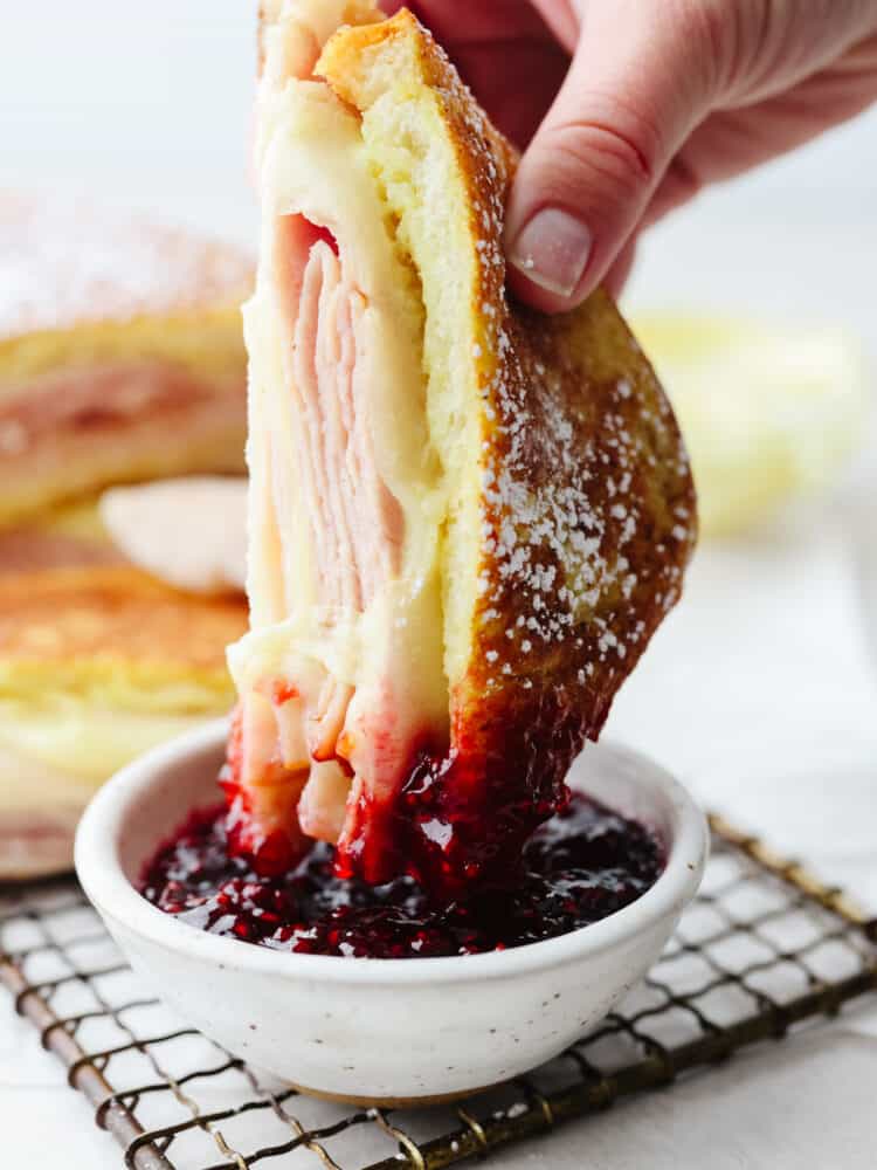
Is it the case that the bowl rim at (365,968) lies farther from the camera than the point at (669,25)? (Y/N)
N
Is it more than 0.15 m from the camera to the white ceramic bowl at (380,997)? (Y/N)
Y
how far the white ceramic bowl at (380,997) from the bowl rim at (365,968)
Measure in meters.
Somewhere around 0.005 m.
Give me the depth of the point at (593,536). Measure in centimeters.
Looks like 36.2 cm.
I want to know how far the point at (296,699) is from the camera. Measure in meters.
Roughly 0.363 m.
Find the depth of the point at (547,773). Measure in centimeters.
The camera is 35.8 cm from the point at (547,773).
